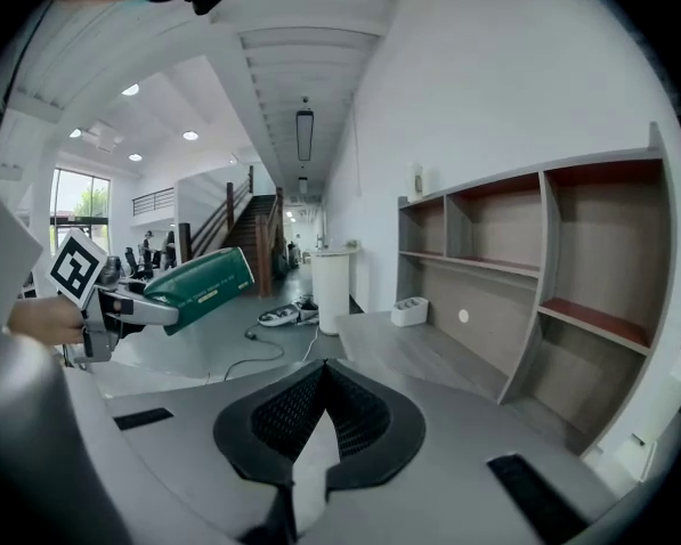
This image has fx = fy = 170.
Am I right that pixel [326, 225] is closer to the camera than the pack at [201, 285], or not? (yes/no)
=> no
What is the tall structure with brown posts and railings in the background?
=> A staircase
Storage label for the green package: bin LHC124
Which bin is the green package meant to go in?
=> The green package should go in bin LHC124.
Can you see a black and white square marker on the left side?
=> Yes, there is a black and white square marker on the left.
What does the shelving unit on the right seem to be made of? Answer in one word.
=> Wood
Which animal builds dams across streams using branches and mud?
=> A beaver
